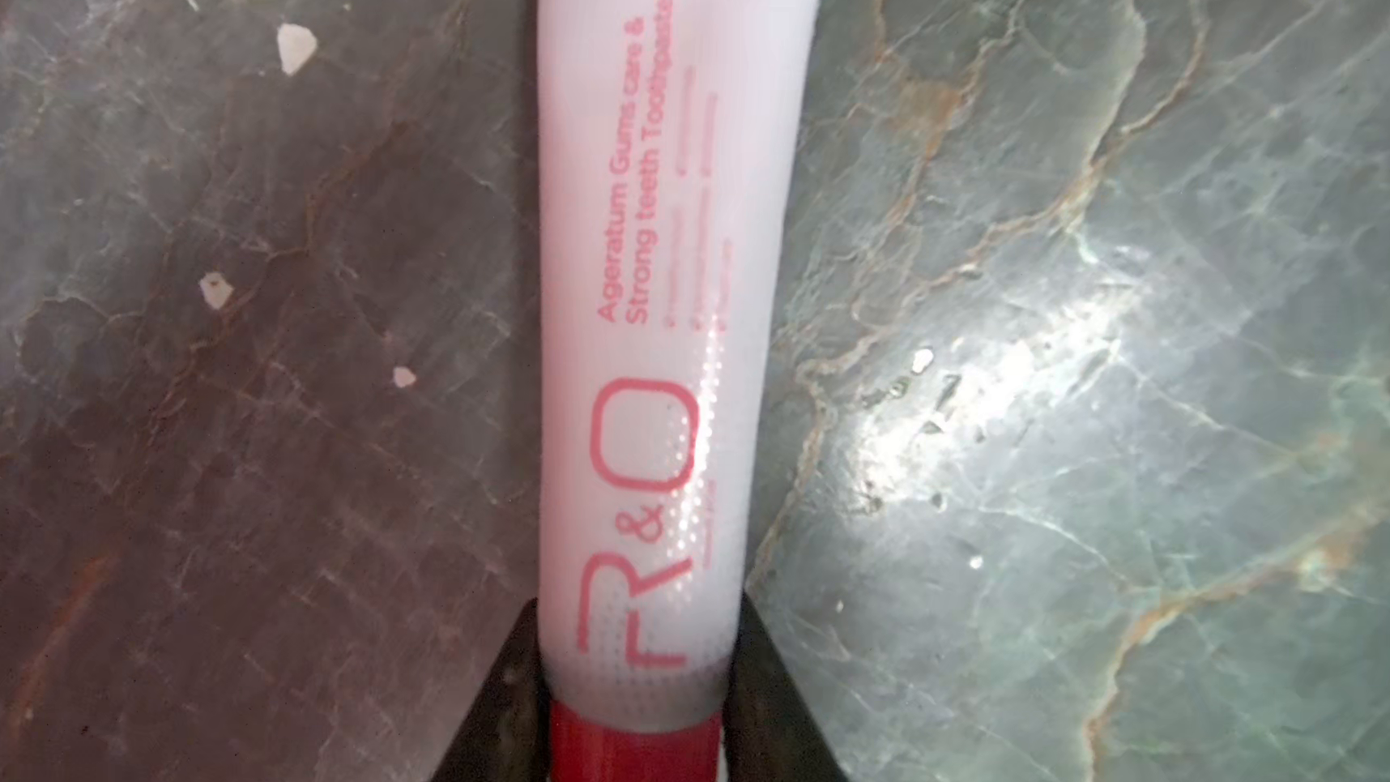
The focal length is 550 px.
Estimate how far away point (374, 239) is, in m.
0.107
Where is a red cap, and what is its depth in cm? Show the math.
Location: (605, 764)
Opposite edges: (551, 752), (719, 752)
Size in the image = 719 - 551 = 168 px
Real size ≈ 2.4 cm
Distance = focal length · real size / size in the image = 550 · 2.4 / 168 = 7.9 cm
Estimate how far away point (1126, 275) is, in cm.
8.9
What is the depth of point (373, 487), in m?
0.110
